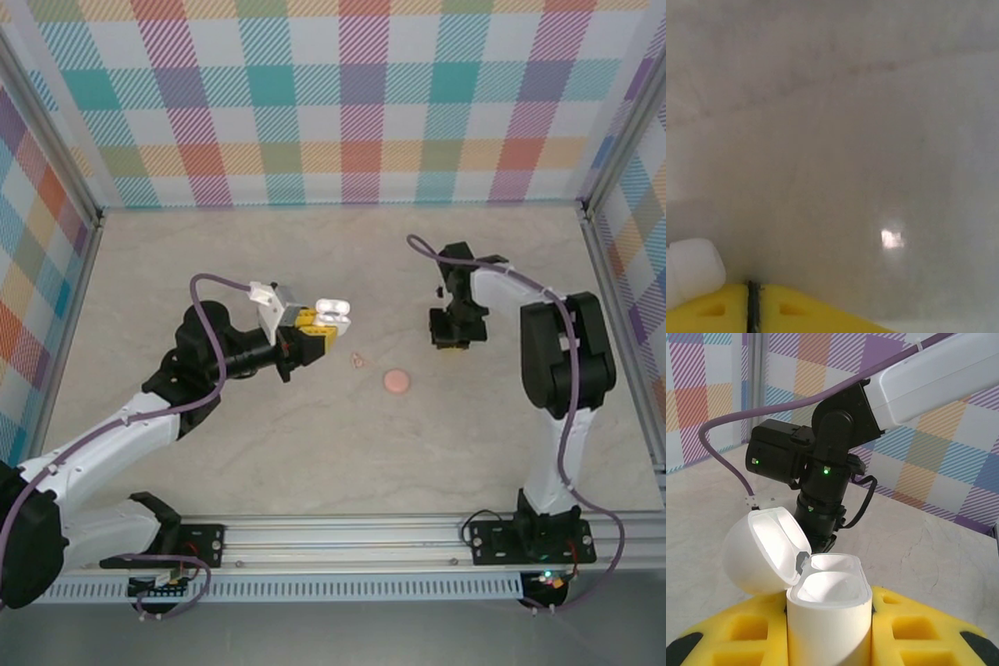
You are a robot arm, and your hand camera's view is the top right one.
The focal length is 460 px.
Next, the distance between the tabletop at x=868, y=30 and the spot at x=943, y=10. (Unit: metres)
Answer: ~0.011 metres
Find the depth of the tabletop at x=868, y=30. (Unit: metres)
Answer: ~0.072 metres
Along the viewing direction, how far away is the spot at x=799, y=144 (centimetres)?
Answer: ~8.0 centimetres
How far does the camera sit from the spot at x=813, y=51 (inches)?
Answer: ~2.9 inches
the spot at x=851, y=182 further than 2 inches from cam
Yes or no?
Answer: Yes
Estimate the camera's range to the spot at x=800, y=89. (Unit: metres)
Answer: ~0.075 metres
